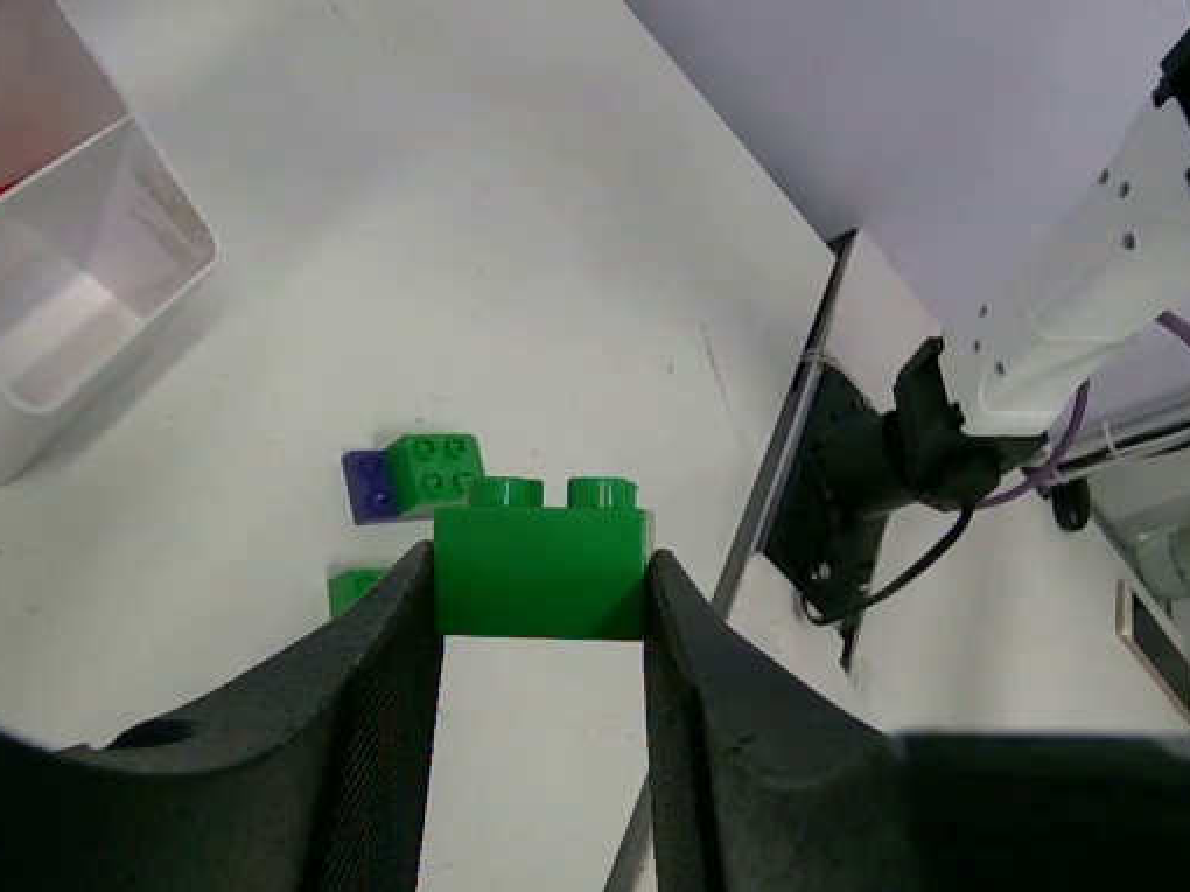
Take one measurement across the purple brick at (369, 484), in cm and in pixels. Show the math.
True size ≈ 3.0 cm
Opposite edges: (363, 452), (377, 520)
Size in the image = √((377 − 363)² + (520 − 452)²) = 69 px
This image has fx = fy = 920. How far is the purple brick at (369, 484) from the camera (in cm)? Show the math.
Depth = focal length × true size / size in the image = 920 × 3.0 / 69 = 40.0 cm
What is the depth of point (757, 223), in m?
0.713
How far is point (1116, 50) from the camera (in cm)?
64.6
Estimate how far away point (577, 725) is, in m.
0.431
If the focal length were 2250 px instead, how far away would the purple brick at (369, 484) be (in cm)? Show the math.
Depth = focal length × true size / size in the image = 2250 × 3.0 / 69 = 97.8 cm
